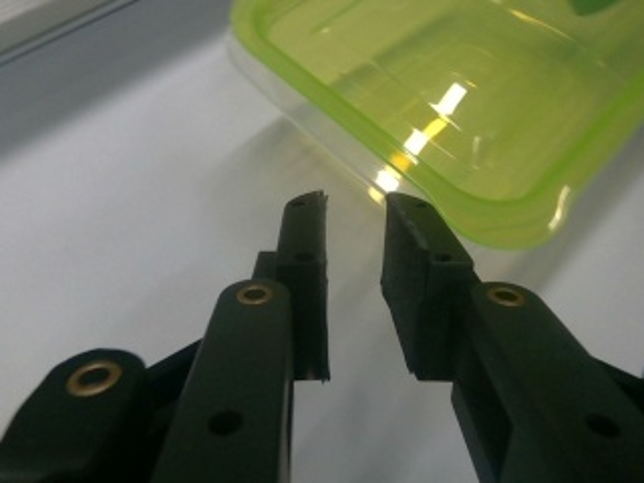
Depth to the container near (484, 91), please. About 19.1 cm
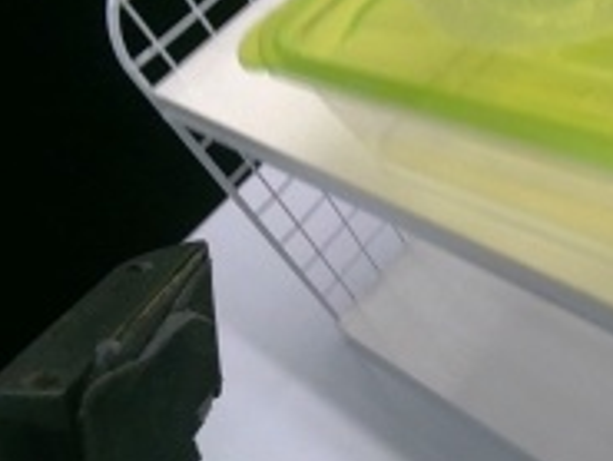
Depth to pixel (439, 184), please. About 20.8 cm
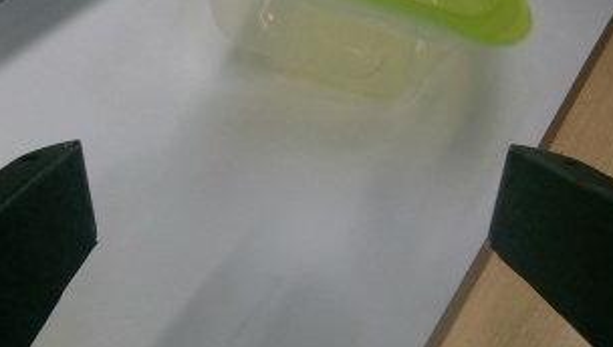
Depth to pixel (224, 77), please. About 18.8 cm
